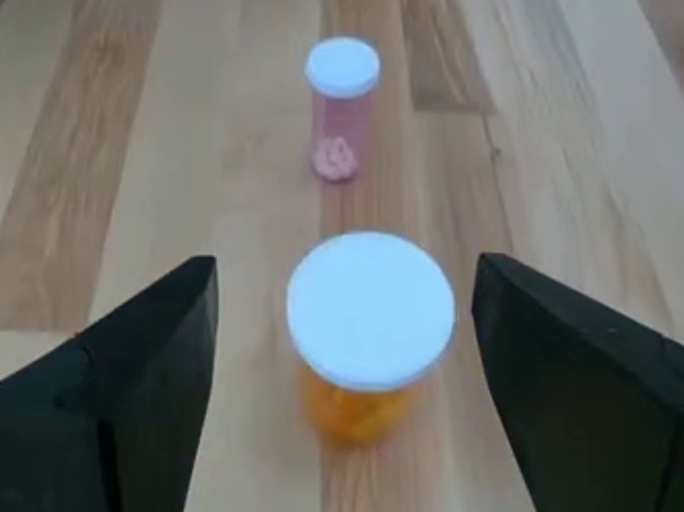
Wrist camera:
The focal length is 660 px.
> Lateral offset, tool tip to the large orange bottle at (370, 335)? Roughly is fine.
12 millimeters right
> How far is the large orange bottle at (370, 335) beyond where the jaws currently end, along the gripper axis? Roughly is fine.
51 millimeters
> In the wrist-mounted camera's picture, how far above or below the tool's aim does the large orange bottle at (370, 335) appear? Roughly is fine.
45 millimeters down
